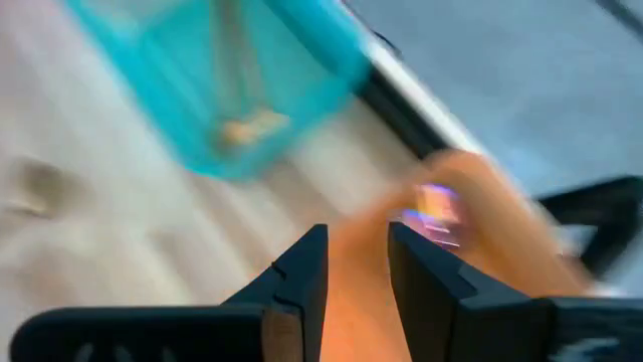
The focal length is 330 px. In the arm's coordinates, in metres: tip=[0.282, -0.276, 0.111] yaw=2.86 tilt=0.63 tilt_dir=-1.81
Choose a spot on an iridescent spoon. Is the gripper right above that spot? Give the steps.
Iridescent spoon: at (434, 213)
Going straight down, the gripper lands at: (348, 255)
Gap right in the picture ≈ 0.047 m
Gap up in the picture ≈ 0.021 m
Picture right, in the arm's axes = (cos(yaw), sin(yaw)) = (cos(2.86), sin(2.86)) = (-0.961, 0.278)
Picture up, in the arm's axes = (-sin(yaw), cos(yaw)) = (-0.278, -0.961)
Move = gap right · picture right + gap up · picture up = 0.047 · (-0.961, 0.278) + 0.021 · (-0.278, -0.961) = (-0.051, -0.007) m
New position = tip + move = (0.282, -0.276) + (-0.051, -0.007) = (0.231, -0.283) m
Length of the move = √((-0.051)² + (-0.007)²) = 0.051 m
Lined up (within 0.02 m)? 0.051 ≥ 0.02, so no
